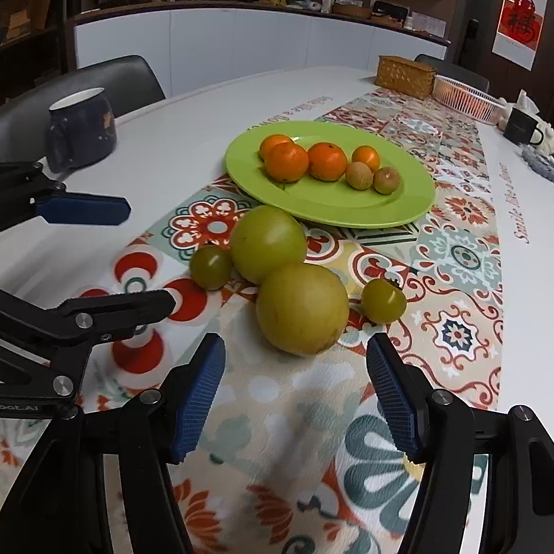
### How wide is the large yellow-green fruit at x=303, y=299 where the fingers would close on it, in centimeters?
4.6 centimeters

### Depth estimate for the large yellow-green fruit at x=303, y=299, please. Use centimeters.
14.3 centimeters

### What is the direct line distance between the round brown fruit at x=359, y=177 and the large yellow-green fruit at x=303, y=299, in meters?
0.171 meters

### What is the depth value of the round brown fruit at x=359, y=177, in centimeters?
27.2 centimeters

